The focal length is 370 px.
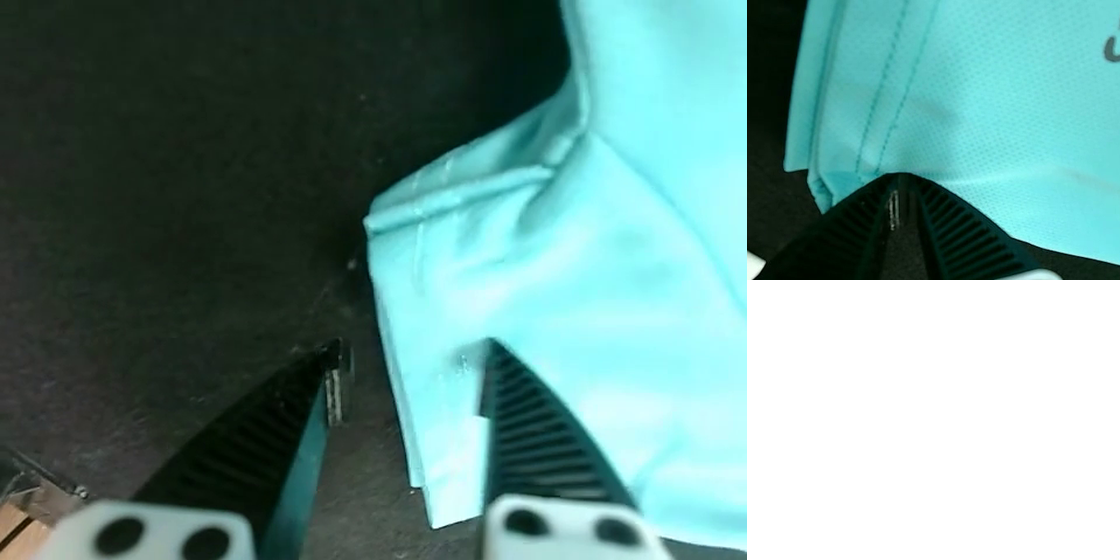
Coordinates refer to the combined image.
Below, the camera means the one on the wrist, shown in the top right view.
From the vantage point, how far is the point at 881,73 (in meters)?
0.111

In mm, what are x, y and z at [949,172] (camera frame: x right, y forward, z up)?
(6, 129, -11)

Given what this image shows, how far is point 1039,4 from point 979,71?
0.086 feet

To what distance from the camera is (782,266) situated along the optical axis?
0.281ft

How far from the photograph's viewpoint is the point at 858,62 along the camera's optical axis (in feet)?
0.362

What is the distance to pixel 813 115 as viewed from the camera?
0.121 metres

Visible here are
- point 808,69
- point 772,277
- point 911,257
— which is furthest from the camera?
point 911,257

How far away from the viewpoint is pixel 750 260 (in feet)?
0.503

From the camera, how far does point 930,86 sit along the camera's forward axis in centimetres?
11.5

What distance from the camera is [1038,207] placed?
0.150 meters

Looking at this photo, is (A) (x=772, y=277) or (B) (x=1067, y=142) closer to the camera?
(A) (x=772, y=277)

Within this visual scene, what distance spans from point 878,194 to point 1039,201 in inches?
2.71

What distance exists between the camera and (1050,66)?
0.118 meters

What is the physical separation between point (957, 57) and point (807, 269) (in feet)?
0.228

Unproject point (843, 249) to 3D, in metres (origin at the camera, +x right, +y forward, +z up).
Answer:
(-0.022, 0.091, -0.027)

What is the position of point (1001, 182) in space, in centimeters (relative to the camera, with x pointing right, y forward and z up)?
(2.6, 13.7, -1.6)

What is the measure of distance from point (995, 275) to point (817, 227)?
0.046m

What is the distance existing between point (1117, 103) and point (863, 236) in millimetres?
97

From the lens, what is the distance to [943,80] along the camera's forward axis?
4.49 inches

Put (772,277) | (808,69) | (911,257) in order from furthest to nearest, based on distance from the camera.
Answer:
(911,257) → (808,69) → (772,277)
